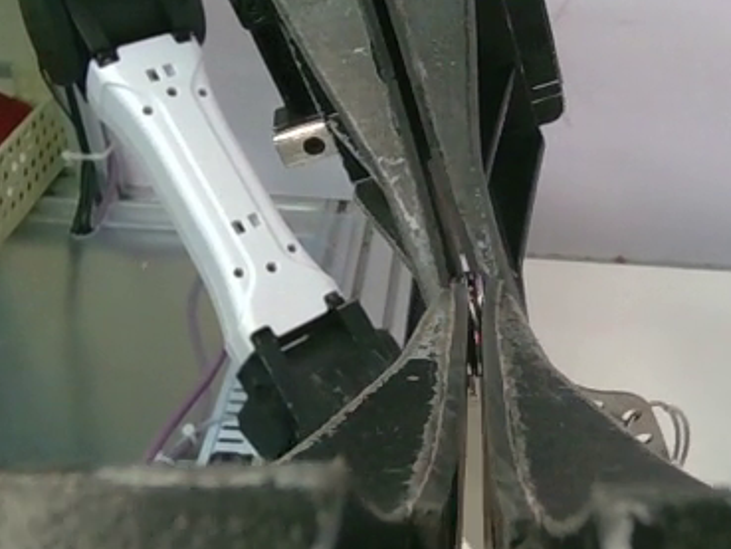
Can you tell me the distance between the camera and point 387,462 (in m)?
0.080

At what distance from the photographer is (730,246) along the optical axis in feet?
2.611

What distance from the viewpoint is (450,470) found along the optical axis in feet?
0.260

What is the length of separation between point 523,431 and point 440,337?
0.106 ft

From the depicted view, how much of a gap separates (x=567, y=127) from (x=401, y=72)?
600 mm

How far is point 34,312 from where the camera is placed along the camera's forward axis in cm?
72.4

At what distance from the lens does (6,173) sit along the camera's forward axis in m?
0.772

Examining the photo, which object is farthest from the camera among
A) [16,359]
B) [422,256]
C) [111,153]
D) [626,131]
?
[111,153]

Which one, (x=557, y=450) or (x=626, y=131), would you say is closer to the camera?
(x=557, y=450)

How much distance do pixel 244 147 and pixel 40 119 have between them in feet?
0.633

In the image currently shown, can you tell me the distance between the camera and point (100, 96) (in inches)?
20.10

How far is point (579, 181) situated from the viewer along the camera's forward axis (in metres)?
0.772

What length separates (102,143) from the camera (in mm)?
783

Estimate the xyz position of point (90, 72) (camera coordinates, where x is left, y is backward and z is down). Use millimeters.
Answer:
(156, -508, -117)

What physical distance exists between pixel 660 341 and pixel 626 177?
0.168 m

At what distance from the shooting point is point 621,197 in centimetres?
77.8

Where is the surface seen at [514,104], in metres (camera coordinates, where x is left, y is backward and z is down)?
(-0.036, -0.201, -0.041)

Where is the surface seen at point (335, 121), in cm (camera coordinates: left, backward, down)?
(0.6, -18.0, -3.2)

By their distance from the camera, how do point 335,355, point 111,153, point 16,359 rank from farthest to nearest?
point 111,153 → point 16,359 → point 335,355

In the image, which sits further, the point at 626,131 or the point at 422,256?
the point at 626,131

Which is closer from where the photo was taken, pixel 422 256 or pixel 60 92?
pixel 422 256

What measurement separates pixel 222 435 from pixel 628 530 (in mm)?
607

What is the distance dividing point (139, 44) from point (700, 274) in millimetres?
504
